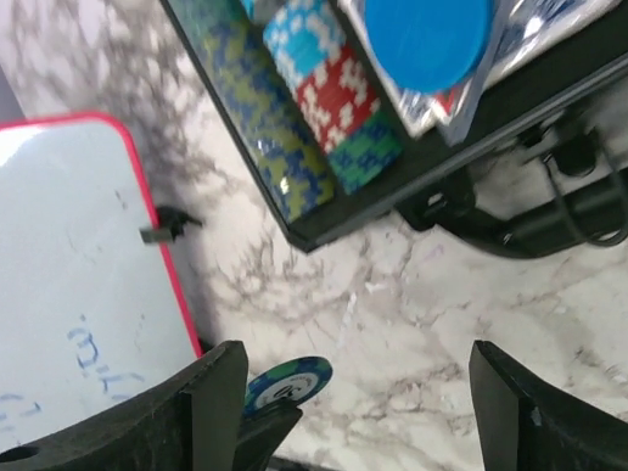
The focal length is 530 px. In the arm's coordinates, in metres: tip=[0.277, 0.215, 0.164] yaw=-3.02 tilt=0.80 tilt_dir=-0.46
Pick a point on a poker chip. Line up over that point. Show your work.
Poker chip: at (338, 100)
Spot straight below the gripper: (554, 229)
Offset right in the image ~ -0.084 m
Offset up in the image ~ 0.053 m
Image right, in the arm's axes = (cos(yaw), sin(yaw)) = (cos(-3.02), sin(-3.02)) = (-0.993, -0.121)
Image up, in the arm's axes = (-sin(yaw), cos(yaw)) = (0.121, -0.993)
Move = offset right * image right + offset up * image up = -0.084 * (-0.993, -0.121) + 0.053 * (0.121, -0.993) = (0.090, -0.042) m
New position = tip + move = (0.277, 0.215) + (0.090, -0.042) = (0.367, 0.173) m
Length of the move = sqrt(0.090**2 + (-0.042)**2) = 0.099 m
Lined up before moving (within 0.02 m)? 0.099 >= 0.02, so no
